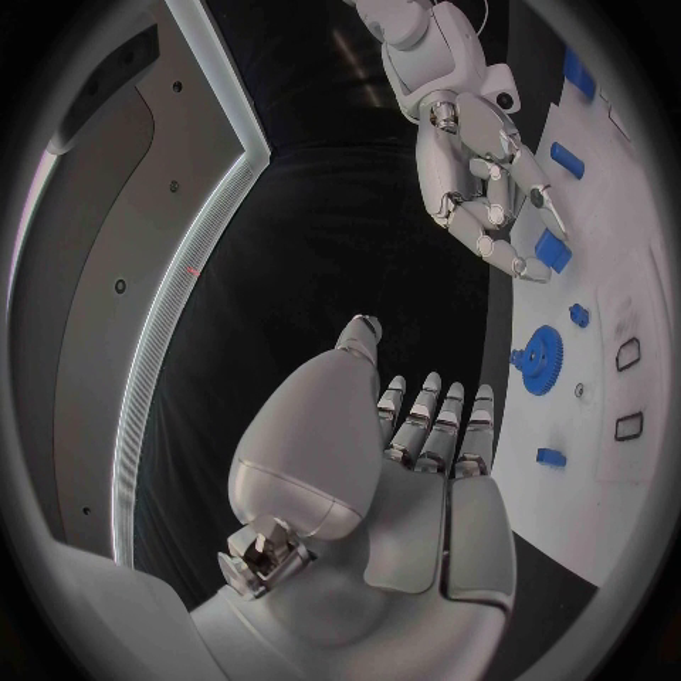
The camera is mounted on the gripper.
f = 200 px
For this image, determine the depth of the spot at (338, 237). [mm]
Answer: ~886 millimeters
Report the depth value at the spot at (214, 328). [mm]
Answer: ~927 millimeters
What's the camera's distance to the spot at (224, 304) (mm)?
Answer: ~958 millimeters
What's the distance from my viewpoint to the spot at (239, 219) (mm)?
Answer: ~1175 millimeters
